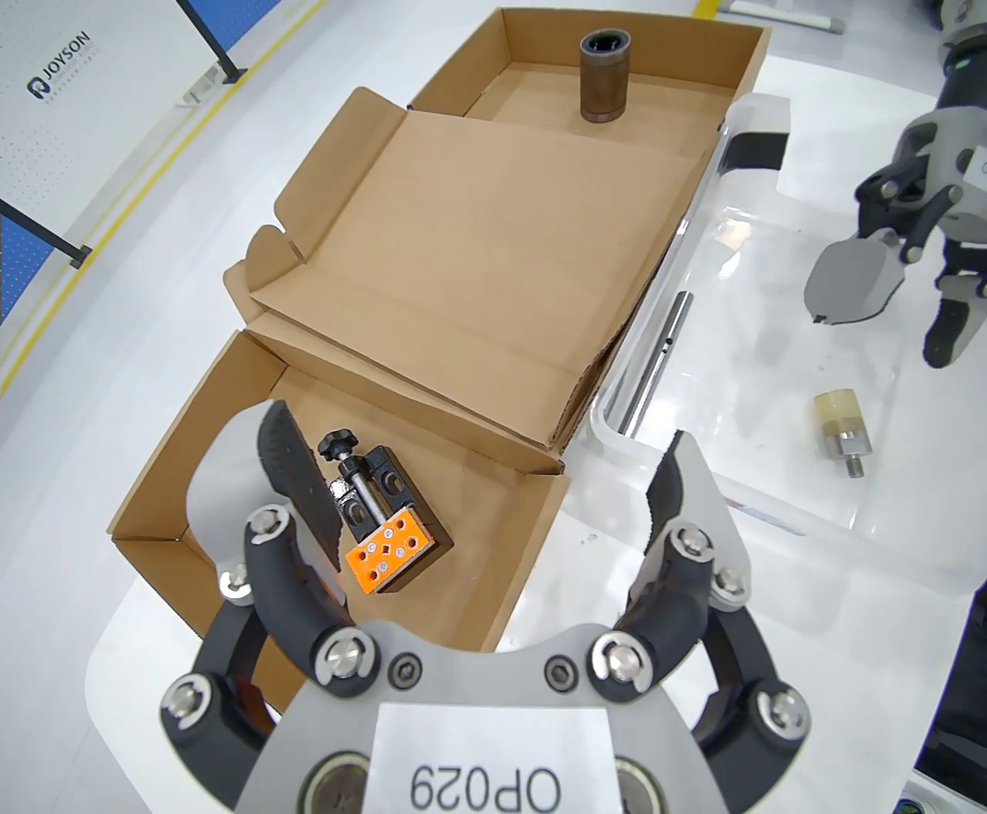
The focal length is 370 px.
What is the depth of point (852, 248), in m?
0.184
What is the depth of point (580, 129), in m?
0.411
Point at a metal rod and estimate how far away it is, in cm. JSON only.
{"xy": [632, 419], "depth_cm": 28.6}
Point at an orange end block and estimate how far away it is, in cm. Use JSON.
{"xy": [399, 543], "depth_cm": 25.3}
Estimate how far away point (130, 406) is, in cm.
137.8
